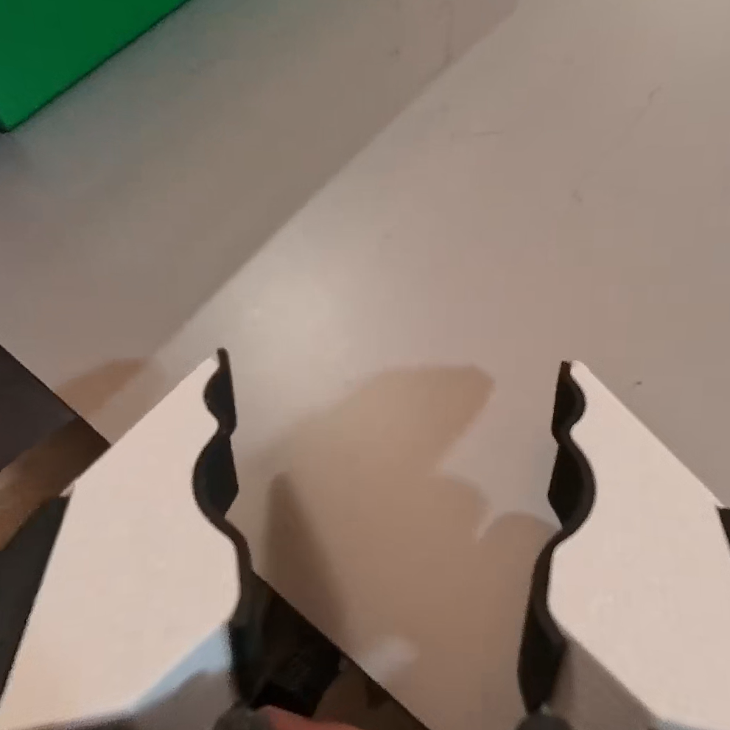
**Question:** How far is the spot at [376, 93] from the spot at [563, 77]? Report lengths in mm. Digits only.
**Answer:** 74

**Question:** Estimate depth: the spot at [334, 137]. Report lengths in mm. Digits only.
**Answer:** 240

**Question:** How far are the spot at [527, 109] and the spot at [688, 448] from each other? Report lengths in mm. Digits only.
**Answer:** 146

